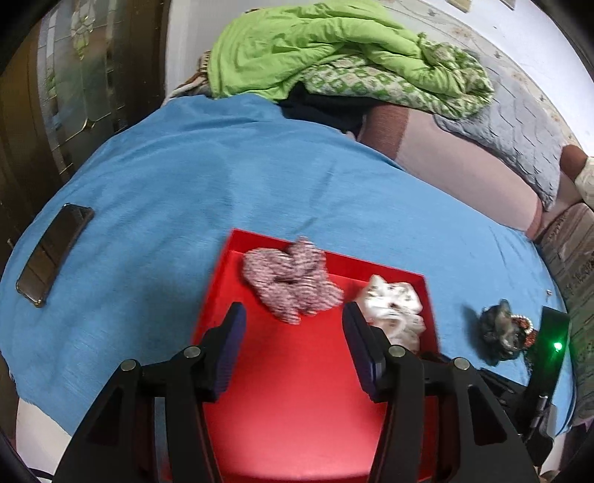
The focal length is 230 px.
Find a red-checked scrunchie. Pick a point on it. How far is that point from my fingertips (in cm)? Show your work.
Where the fingertips would meet: at (294, 307), depth ≈ 13.1 cm
Red-checked scrunchie: at (290, 279), depth ≈ 20.3 cm
Ahead = object depth − fingertip depth = 20.3 − 13.1 = 7.2 cm
Right of the fingertips ≈ -0.4 cm
Down from the fingertips ≈ -0.7 cm
Straight-line distance = √(ahead² + right² + down²) = √(7.2² + (-0.4)² + (-0.7)²) = 7.2 cm
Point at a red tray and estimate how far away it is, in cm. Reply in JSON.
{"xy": [297, 390], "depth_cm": 16.7}
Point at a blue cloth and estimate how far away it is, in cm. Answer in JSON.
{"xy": [186, 178], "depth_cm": 29.9}
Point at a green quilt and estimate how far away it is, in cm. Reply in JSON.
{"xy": [316, 52], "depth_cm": 42.7}
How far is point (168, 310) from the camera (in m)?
0.184
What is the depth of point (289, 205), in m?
0.315
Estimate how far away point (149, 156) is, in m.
0.310
